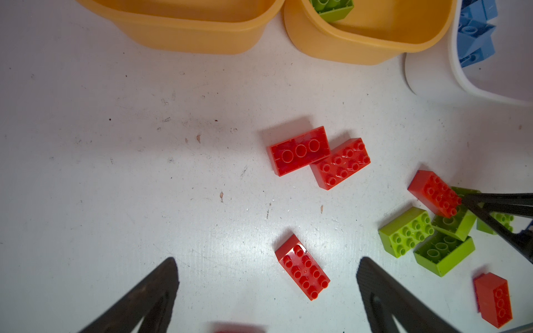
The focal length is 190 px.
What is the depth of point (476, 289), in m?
0.297
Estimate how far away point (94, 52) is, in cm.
17.6
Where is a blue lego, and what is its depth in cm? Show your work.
Pixel: (474, 32)
Edges: (468, 54), (478, 21)
Apparent span = √((478 - 468)² + (54 - 21)²) = 34 px
Actual span ≈ 3.9 cm
Distance = focal length × actual span / apparent span = 190 × 3.9 / 34 = 21.8 cm
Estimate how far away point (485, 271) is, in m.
0.299
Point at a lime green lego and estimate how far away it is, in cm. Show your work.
Pixel: (409, 228)
Edges: (383, 247), (429, 216)
Apparent span = √((429 - 383)² + (247 - 216)²) = 55 px
Actual span ≈ 6.9 cm
Distance = focal length × actual span / apparent span = 190 × 6.9 / 55 = 23.8 cm
